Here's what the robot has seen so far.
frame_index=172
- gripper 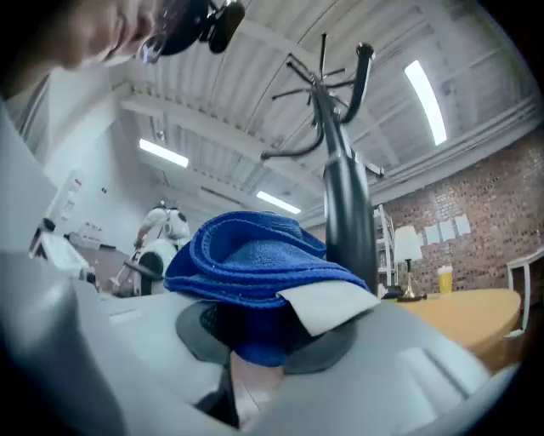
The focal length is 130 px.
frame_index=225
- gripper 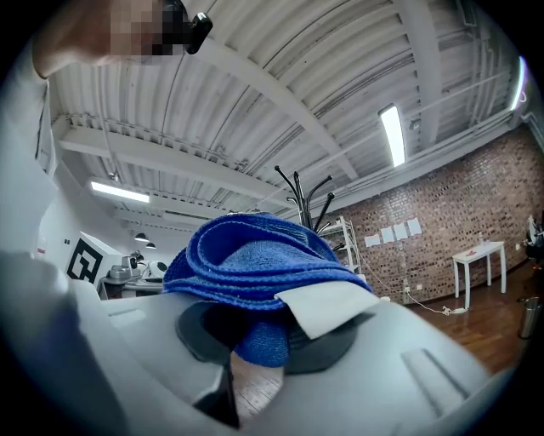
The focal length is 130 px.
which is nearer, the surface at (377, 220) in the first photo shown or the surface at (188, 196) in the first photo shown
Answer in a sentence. The surface at (377, 220) in the first photo shown sits closer.
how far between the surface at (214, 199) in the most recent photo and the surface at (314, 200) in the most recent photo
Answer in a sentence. I'd say 234 cm.
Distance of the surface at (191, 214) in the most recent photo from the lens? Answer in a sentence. It's 326 cm away.
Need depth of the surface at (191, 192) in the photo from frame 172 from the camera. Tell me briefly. 433 cm or so.
